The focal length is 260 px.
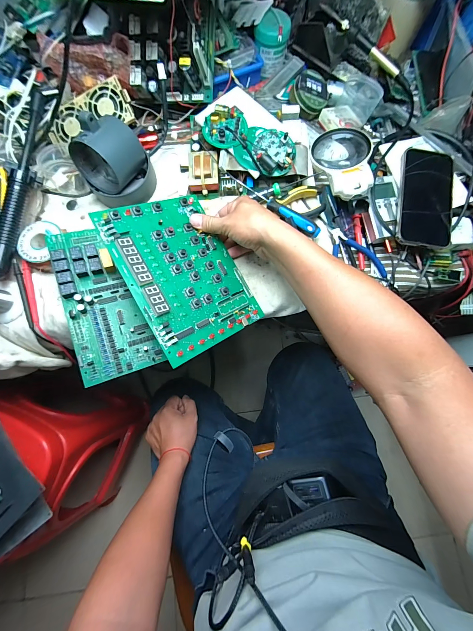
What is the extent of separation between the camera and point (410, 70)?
476 mm

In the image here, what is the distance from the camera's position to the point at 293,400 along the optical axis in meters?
0.570

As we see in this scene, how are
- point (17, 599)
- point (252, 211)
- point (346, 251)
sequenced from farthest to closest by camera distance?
point (17, 599), point (346, 251), point (252, 211)

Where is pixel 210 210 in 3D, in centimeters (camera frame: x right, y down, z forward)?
(-4.4, -17.7, 44.3)

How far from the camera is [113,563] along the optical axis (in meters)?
0.299

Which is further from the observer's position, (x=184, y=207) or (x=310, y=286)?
(x=184, y=207)

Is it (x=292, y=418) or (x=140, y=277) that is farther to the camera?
(x=292, y=418)

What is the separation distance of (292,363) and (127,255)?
0.441m

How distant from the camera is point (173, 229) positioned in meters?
0.367

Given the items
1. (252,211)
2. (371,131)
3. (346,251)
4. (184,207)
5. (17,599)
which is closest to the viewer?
(252,211)

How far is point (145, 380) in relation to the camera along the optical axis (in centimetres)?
102.3

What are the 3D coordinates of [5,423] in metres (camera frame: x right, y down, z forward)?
(-0.481, 0.226, 0.548)

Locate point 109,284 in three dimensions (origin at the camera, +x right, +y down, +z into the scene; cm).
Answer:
(-18.9, -4.6, 39.0)

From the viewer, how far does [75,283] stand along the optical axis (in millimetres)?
375

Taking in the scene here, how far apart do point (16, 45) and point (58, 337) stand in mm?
471

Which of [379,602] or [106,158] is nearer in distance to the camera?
[379,602]

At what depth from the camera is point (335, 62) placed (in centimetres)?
49.1

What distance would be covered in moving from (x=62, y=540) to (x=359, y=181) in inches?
52.35

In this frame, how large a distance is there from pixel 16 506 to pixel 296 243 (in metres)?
0.652

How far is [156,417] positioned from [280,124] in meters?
0.561

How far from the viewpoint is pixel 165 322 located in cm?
32.5

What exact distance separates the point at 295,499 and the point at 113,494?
2.780 ft

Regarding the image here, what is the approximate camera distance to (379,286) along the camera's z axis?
0.274 meters
